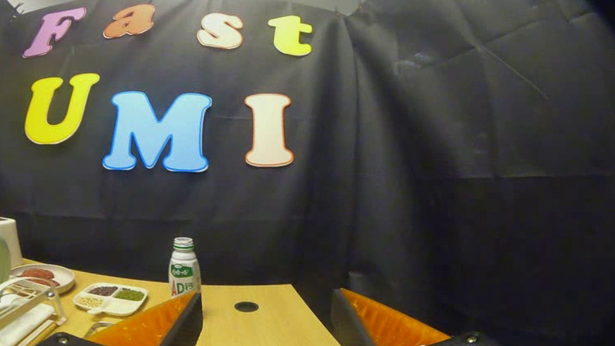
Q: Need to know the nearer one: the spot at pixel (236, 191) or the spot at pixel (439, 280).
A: The spot at pixel (439, 280).
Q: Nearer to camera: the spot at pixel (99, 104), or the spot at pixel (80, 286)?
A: The spot at pixel (80, 286).
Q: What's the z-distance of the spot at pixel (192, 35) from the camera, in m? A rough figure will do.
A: Approx. 0.88 m.
